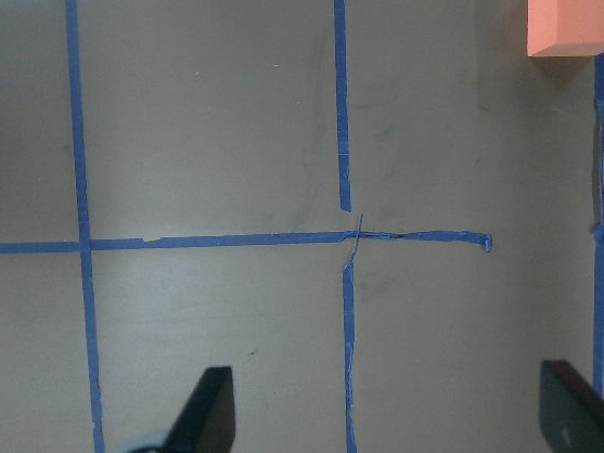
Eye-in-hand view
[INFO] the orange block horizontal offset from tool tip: right 17.1 cm
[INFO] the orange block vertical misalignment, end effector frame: up 18.5 cm
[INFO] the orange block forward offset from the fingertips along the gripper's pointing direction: 26.3 cm
